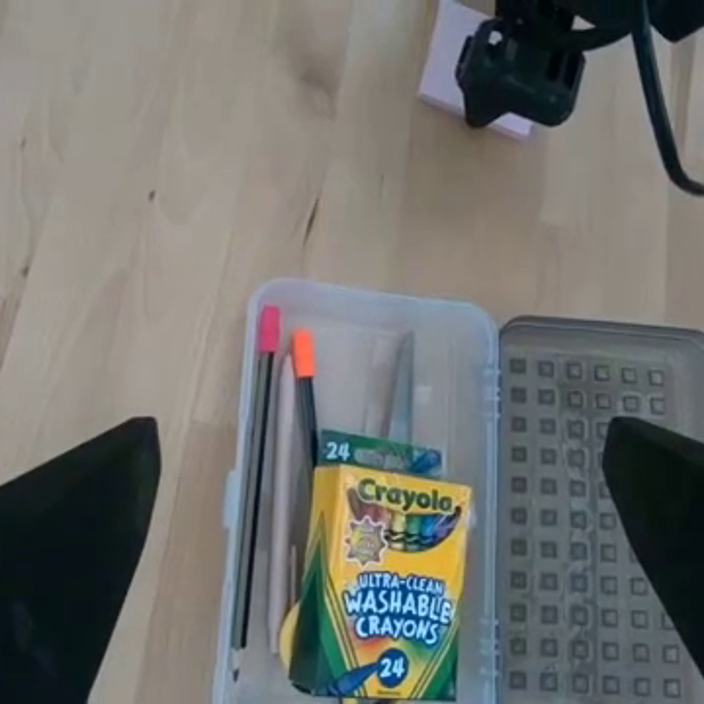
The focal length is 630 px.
Query: How far must I translate sideways so my jaws align with the case at pixel (x=456, y=415), in metres? A rough figure will do.
Result: right by 0.06
Query: How much approach distance remains between the fingertips and the case at pixel (x=456, y=415), in metres? A rough figure will do. Leave out the unit.
Result: 0.22
